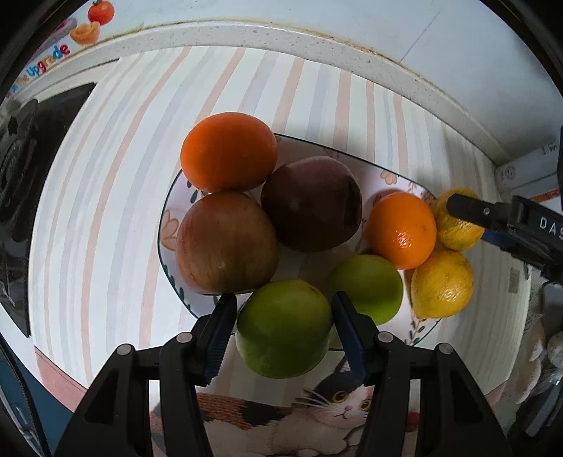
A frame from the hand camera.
In terms of distance to the camera, which is greater: point (337, 71) or point (247, 397)?
Point (337, 71) is the more distant one.
What's the distance to point (365, 318) from the camera position, in metres? Round it.
The depth is 0.09 m.
Point (168, 134) — depth, in metres? Round it.
About 0.18 m.
Which sits further from the lens, point (164, 250) or point (309, 405)?
Point (309, 405) is more distant.
Depth reading at point (104, 253), in metres? Round it.
Depth: 0.15 m.
